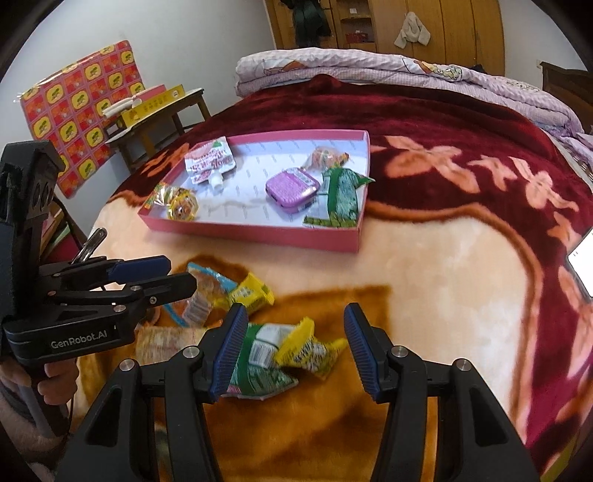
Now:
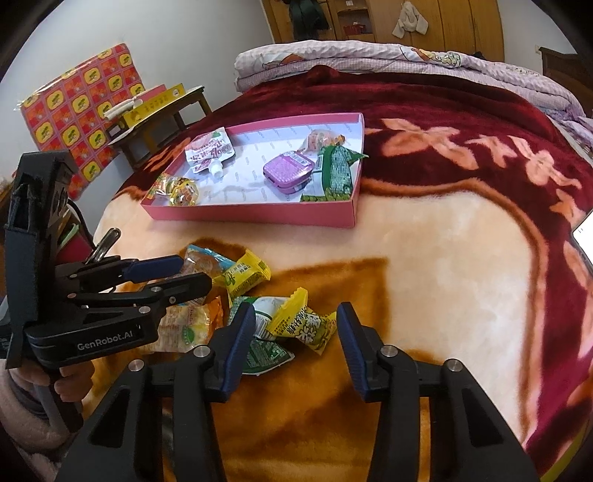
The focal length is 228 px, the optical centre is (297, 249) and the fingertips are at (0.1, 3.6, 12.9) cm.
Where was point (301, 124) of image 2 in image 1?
[305, 138]
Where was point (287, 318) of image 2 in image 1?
[293, 348]
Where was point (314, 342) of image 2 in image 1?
[319, 370]
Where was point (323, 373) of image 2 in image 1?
[327, 395]
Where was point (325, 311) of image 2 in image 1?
[329, 339]
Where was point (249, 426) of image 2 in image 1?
[253, 447]
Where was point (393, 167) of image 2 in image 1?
[397, 189]
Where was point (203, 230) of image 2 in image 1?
[202, 247]
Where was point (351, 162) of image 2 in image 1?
[357, 186]
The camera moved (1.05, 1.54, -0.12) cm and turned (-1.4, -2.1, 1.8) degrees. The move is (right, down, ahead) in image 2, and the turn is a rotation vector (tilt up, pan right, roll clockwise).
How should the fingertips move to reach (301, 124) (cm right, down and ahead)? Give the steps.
In image 1: (305, 138)
Lens distortion: too large to triangulate
Depth ≈ 28.9 cm
Right of the camera ≈ 0.6 cm
Down from the camera ≈ -17.7 cm
Offset = (right, down, depth) − fingertips = (0.6, -17.7, 28.9) − (0.1, 3.6, 12.9) = (0.5, -21.3, 16.0) cm
Would the fingertips close on that exact spot? no
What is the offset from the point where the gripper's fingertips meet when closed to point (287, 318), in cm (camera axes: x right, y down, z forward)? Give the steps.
In image 1: (293, 348)
Lens distortion: too large to triangulate
Depth ≈ 12.9 cm
Right of the camera = (x − centre x) × depth ÷ focal length = (287 − 297) × 12.9 ÷ 228 = -0.6 cm
Down from the camera = (y − centre y) × depth ÷ focal length = (318 − 249) × 12.9 ÷ 228 = 3.9 cm
Offset = (right, down, depth) − fingertips = (-0.6, 3.9, 12.9) − (0.1, 3.6, 12.9) = (-0.7, 0.3, 0.0) cm
Would the fingertips close on that exact spot? yes
